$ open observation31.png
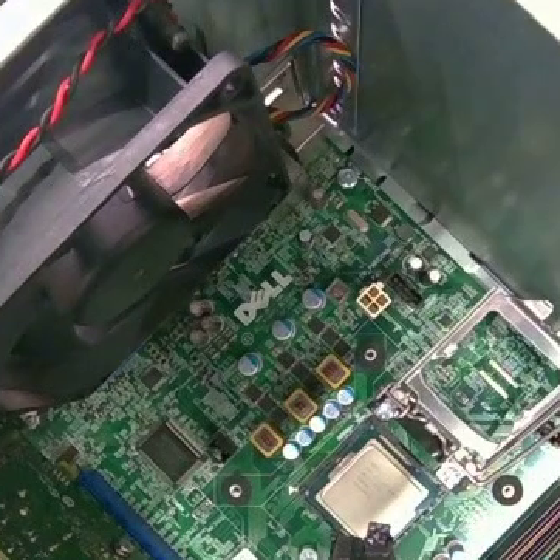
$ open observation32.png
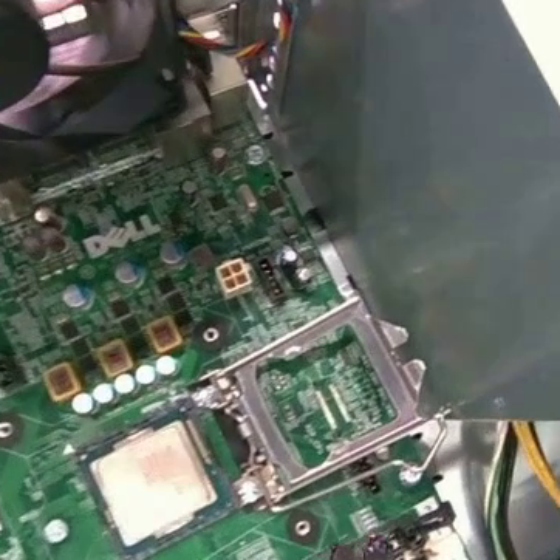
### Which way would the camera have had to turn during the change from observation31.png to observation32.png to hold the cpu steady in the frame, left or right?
left

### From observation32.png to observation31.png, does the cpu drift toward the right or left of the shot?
right

